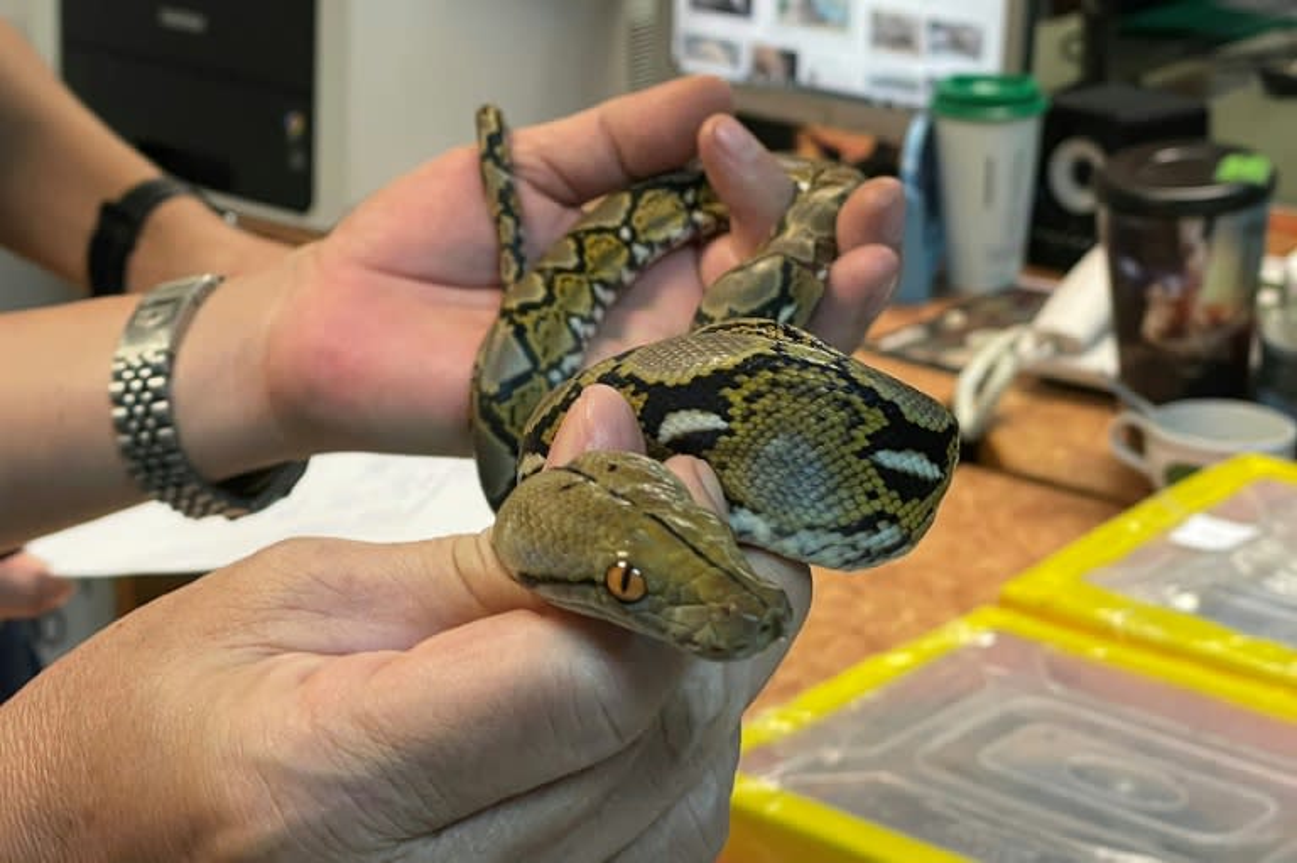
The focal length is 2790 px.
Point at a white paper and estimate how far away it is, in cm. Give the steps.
Pixel: (301, 514)
Opposite edges: (31, 551), (477, 483)
Size in the image = √((477 - 31)² + (551 - 483)²) = 451 px
Actual size ≈ 16.4 cm
Distance = focal length × actual size / size in the image = 2790 × 16.4 / 451 = 101.5 cm
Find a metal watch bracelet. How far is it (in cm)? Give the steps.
Pixel: (159, 417)
Opposite edges: (137, 306), (213, 514)
Size in the image = √((213 - 137)² + (514 - 306)²) = 221 px
Actual size ≈ 7.3 cm
Distance = focal length × actual size / size in the image = 2790 × 7.3 / 221 = 92.2 cm
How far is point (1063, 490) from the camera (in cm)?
109.4
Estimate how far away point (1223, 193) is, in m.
1.104
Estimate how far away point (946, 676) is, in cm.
89.7
